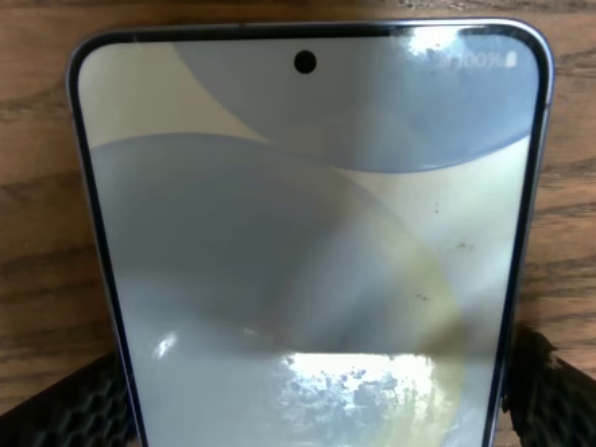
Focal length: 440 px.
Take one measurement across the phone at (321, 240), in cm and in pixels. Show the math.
Real size ≈ 7.8 cm
Opposite edges: (97, 244), (524, 238)
Apparent size = √((524 − 97)² + (244 − 238)²) = 427 px
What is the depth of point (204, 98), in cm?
7.0
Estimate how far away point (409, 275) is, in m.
0.08
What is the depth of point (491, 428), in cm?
9.5
